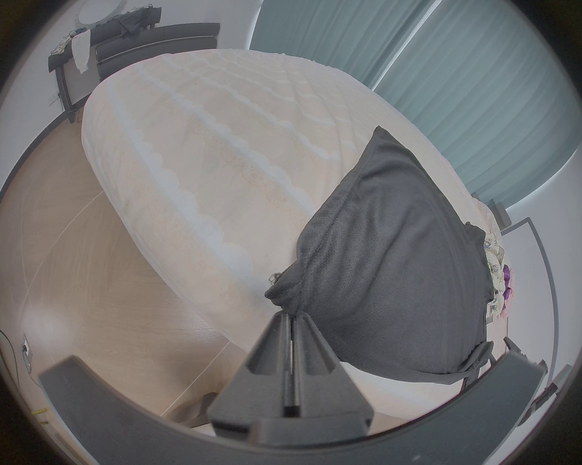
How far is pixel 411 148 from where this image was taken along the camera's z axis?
1.276 feet

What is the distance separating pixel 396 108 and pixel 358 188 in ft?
5.304

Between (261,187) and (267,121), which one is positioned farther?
(267,121)

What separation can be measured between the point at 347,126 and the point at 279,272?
28.4cm

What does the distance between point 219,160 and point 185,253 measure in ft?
0.274

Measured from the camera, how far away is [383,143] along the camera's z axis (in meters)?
0.241

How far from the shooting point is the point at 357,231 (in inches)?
5.29

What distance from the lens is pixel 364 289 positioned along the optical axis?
114mm

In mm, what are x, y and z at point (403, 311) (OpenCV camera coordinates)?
(109, 76, 121)

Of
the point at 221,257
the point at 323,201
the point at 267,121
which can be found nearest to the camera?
the point at 221,257

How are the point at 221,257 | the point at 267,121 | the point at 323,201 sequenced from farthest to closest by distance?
the point at 267,121 → the point at 323,201 → the point at 221,257

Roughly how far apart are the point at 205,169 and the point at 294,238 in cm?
9.4

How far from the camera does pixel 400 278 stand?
13.3 cm

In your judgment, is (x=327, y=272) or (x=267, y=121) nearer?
(x=327, y=272)

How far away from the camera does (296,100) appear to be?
0.223 m

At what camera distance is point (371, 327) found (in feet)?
0.360

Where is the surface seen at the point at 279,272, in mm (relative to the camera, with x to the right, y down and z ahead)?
(-8, 27, 106)

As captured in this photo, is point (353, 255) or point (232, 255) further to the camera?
point (353, 255)

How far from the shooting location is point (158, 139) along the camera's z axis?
11.0 cm

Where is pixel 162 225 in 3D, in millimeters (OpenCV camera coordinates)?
(-91, -5, 93)

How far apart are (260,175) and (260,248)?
6.6 centimetres

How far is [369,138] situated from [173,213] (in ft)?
1.108

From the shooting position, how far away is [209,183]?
112 mm
